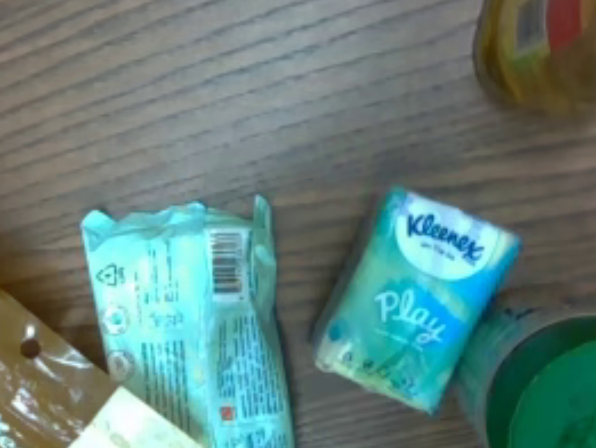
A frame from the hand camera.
The depth of the surface at (464, 97) is 306 mm.
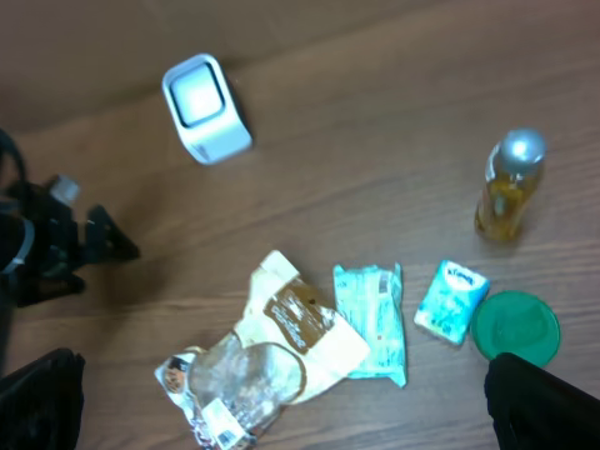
The depth of the surface at (298, 409) is 454 mm.
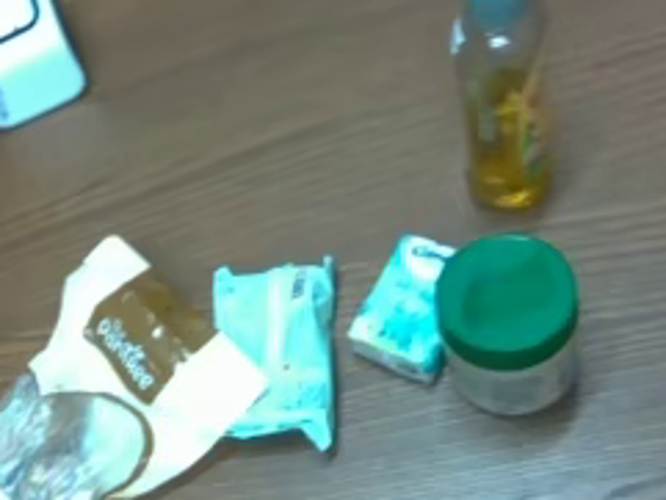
The depth of the surface at (291, 379) is 513 mm.
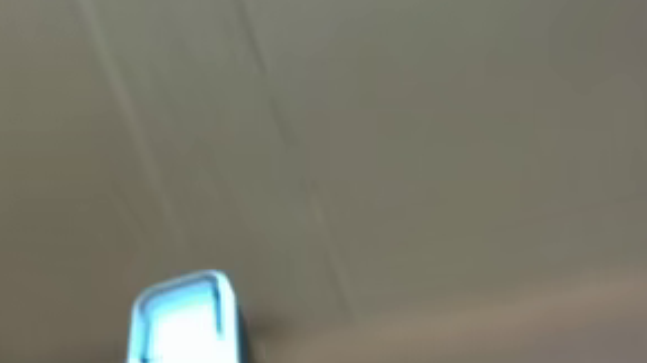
The depth of the surface at (228, 328) is 566 mm.
